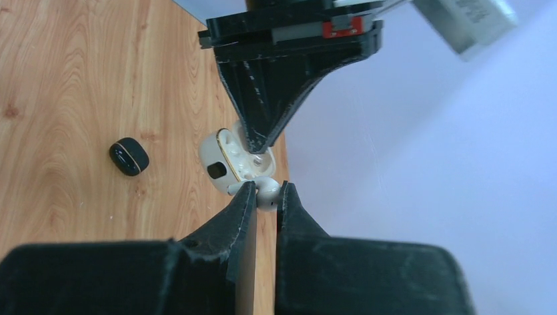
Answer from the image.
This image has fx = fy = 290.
Compute the depth of the spot at (538, 139) in camera coordinates. Answer in a sentence.
Answer:
Measured from the camera, the spot at (538, 139) is 51.7 centimeters away.
How much farther than the spot at (223, 174) is the spot at (375, 148) from the camera? Answer in a sentence.
Answer:
The distance from the camera to the spot at (375, 148) exceeds that to the spot at (223, 174) by 46.6 centimeters.
What's the camera's distance to the spot at (161, 58)? Answer in a sentence.
Answer:
As far as I can tell, the spot at (161, 58) is 52.1 centimeters from the camera.
I'd like the distance from the camera to the spot at (251, 162). Answer in a sentence.
Answer:
In this image, the depth of the spot at (251, 162) is roughly 23.2 centimeters.
Straight-line distance, the spot at (44, 88) to the spot at (251, 162)? Answer in a sentence.
Answer:
From the spot at (44, 88) to the spot at (251, 162) it is 30.6 centimeters.
Let me know the depth of the spot at (44, 88). Answer in a sentence.
Answer:
The spot at (44, 88) has a depth from the camera of 34.8 centimeters.
